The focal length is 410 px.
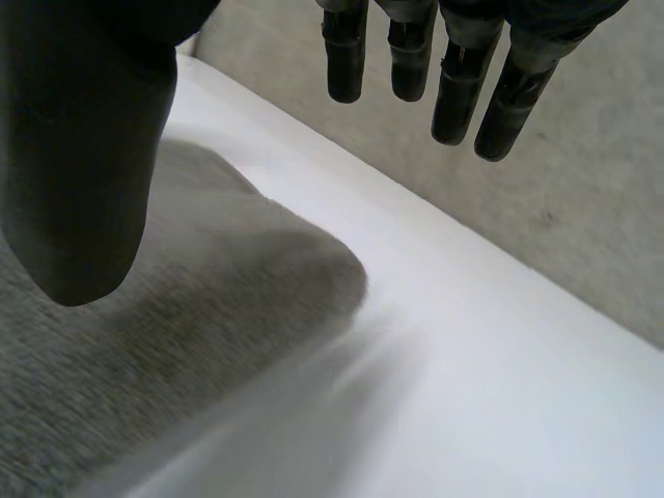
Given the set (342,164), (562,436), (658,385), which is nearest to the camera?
(562,436)

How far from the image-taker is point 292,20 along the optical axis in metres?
0.75

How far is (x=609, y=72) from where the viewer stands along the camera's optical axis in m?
0.52

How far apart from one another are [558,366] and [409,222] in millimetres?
249

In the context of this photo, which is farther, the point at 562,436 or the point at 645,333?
the point at 645,333

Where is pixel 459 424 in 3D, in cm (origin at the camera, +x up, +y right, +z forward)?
(-13.1, 9.5, 29.6)

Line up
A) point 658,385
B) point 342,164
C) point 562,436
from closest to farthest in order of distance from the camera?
point 562,436 < point 658,385 < point 342,164

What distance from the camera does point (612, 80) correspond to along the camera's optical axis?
20.47 inches

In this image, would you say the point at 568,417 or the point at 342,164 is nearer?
the point at 568,417

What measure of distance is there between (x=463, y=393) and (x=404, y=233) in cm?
24.2

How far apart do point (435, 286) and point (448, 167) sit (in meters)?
0.28

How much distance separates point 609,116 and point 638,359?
0.31 metres

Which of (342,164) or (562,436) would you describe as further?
(342,164)

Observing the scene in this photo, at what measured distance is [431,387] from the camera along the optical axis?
318mm

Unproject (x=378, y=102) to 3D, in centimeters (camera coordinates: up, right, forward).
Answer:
(24.3, 8.5, 69.3)

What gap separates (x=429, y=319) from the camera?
39.5 centimetres

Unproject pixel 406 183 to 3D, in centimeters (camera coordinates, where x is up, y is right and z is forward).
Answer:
(10.6, 13.2, 69.4)

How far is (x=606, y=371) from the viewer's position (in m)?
0.45

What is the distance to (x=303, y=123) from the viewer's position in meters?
0.78

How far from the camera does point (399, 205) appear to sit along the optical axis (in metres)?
0.60

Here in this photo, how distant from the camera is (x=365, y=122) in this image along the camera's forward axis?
713 millimetres

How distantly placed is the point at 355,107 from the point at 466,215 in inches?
10.53

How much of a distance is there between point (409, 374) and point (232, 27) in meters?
0.78
